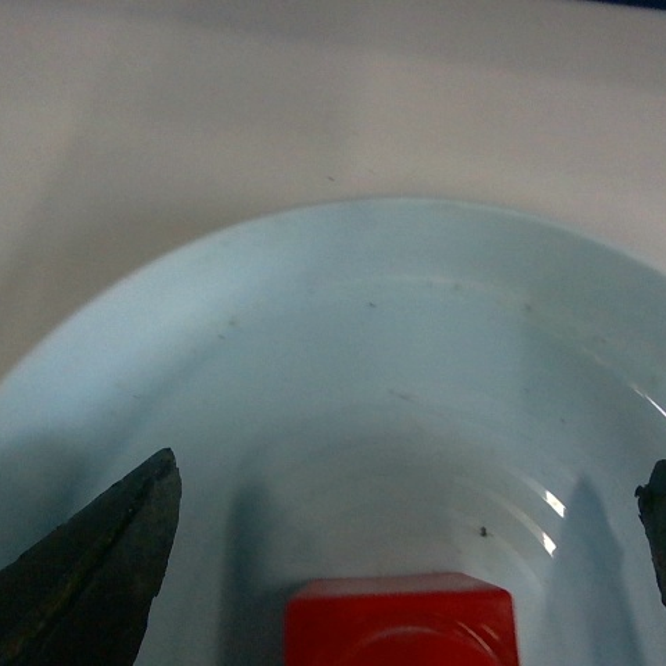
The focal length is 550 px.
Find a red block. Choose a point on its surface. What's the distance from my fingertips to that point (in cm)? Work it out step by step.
Where the fingertips would meet: at (412, 468), depth ~ 10.1 cm
Red block: at (403, 622), depth ~ 8.4 cm
Forward = object depth - fingertip depth = 8.4 - 10.1 = -1.7 cm
Right of the fingertips ~ -0.3 cm
Down from the fingertips ~ 2.0 cm
Distance = sqrt(forward**2 + right**2 + down**2) = sqrt((-1.7)**2 + (-0.3)**2 + 2.0**2) = 2.6 cm
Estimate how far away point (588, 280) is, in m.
0.12
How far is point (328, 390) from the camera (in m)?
0.12
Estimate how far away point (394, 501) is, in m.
0.11
